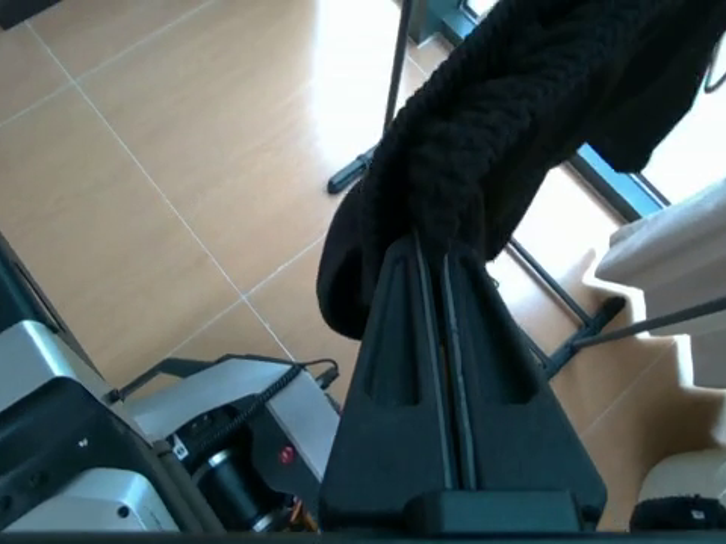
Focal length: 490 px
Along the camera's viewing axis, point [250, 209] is 133 cm out.
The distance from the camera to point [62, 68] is 139 cm.
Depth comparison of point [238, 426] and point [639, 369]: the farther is point [639, 369].
